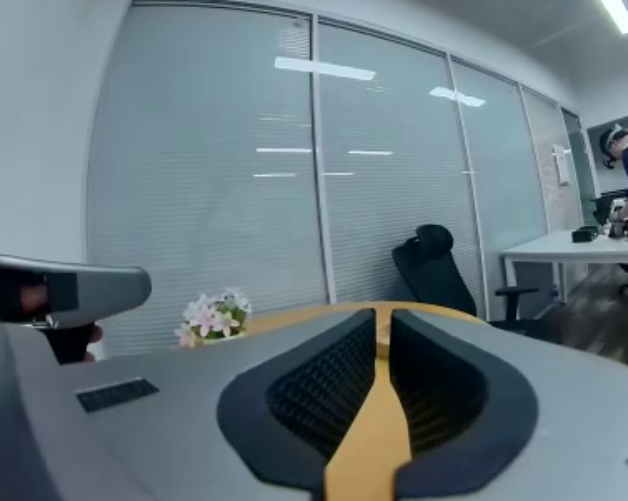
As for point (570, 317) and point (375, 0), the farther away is point (570, 317).
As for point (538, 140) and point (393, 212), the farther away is point (538, 140).
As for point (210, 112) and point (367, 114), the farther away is point (367, 114).
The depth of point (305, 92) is 116cm.
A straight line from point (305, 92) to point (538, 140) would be 233cm long.
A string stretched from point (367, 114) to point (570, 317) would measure 237cm.
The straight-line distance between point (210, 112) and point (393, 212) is 105cm.
